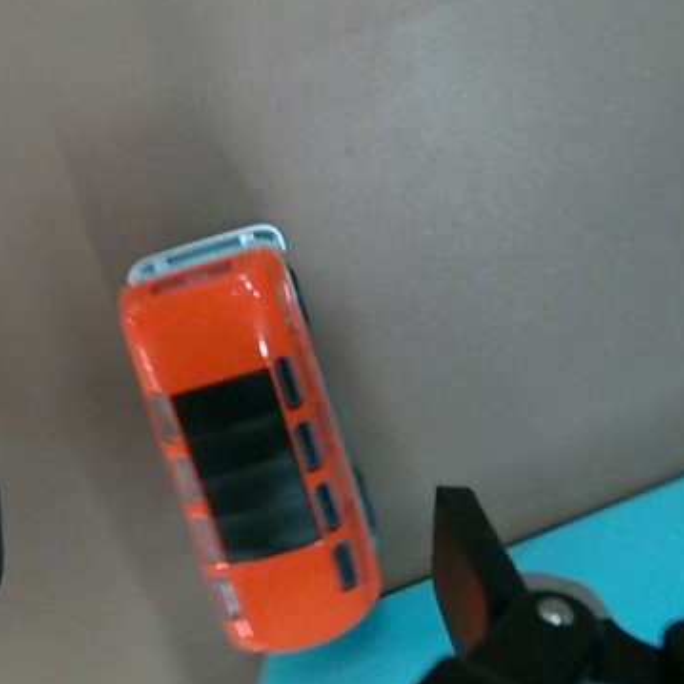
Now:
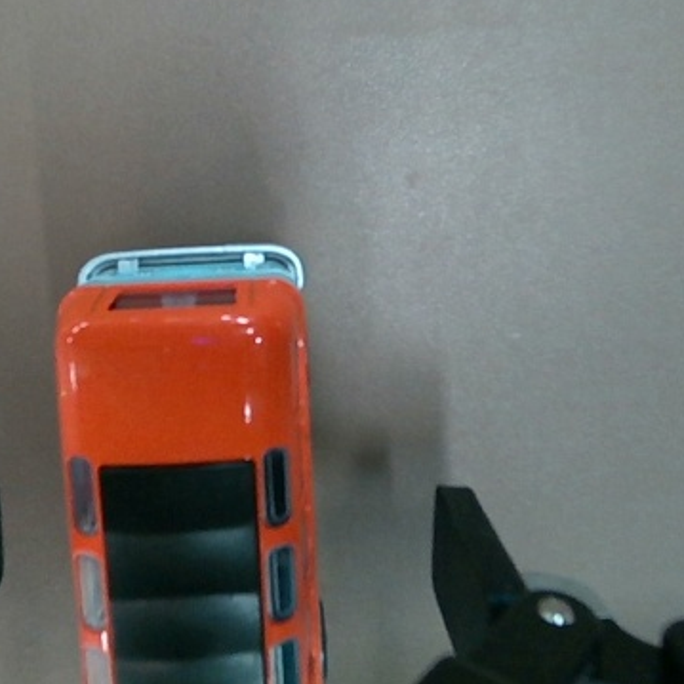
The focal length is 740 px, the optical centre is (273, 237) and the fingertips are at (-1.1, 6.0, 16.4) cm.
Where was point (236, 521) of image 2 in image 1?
[267, 410]
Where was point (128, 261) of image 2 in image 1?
[159, 260]
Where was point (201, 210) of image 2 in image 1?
[203, 212]
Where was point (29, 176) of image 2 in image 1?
[76, 218]
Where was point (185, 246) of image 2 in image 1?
[197, 240]
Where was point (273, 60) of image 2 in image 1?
[229, 92]
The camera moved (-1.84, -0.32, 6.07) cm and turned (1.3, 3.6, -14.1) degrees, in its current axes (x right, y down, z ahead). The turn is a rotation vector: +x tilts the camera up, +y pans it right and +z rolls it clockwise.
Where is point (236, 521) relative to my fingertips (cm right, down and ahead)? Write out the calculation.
Match in image 1: (267, 410)
Lens distortion: small
Corrected for the turn = (267, 410) rotated by (-1.3, -3.6, 14.1) degrees = (176, 416)
Parallax in y = 416 - 521 = -105 px
Pixels from centre = 416 - 237 = 179 px
Depth = (focal length * move down - pixels from centre * move ahead) / parallax = (740 * (-0.32) - 179 * 6.07) / (-105) = (-236.8 - 1086.53) / (-105) = -1323.33 / (-105) = 12.6 cm
Right of the camera = (x - centre x) * depth / focal length = (236 - 273) * 12.6 / 740 = -0.6 cm
Down from the camera = (y - centre y) * depth / focal length = (521 - 237) * 12.6 / 740 = 4.8 cm
From the fingertips = (right, down, depth) - fingertips = (-0.6, 4.8, 12.6) - (-1.1, 6.0, 16.4) = (0.5, -1.2, -3.8) cm
If I closed now, would that point be between the fingertips? maybe
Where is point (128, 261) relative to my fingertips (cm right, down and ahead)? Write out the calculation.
Match in image 1: (159, 260)
Lens distortion: small, but the shift is too small to rely on once the turn is undone
Depth: about 15.2 cm
Right of the camera = (x - centre x) * depth / focal length = (128 - 273) * 15.2 / 740 = -3.0 cm
Down from the camera = (y - centre y) * depth / focal length = (261 - 237) * 15.2 / 740 = 0.5 cm
From the fingertips = (right, down, depth) - fingertips = (-3.0, 0.5, 15.2) - (-1.1, 6.0, 16.4) = (-1.9, -5.5, -1.2) cm
If I closed now, would that point be between the fingertips? no
